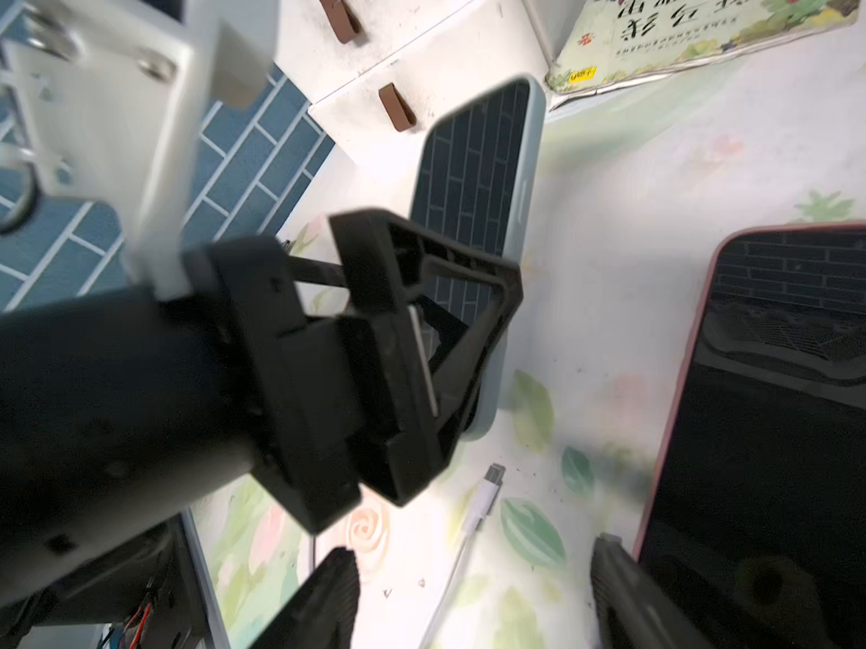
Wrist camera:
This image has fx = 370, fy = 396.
Distance from the fingertips to the pink phone: 102 mm.
